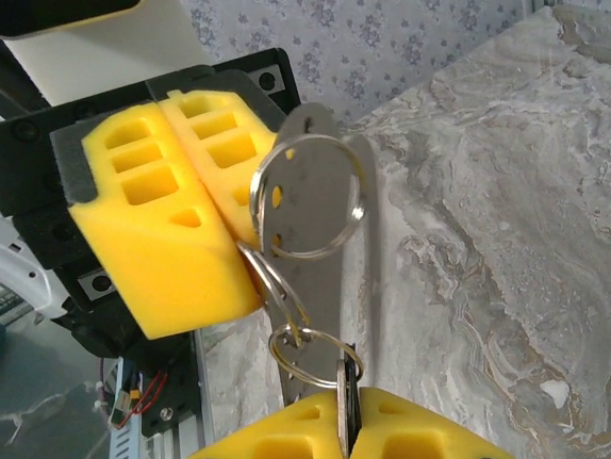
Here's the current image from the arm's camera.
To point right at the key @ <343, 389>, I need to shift 0.0 inches left and 0.6 inches up.
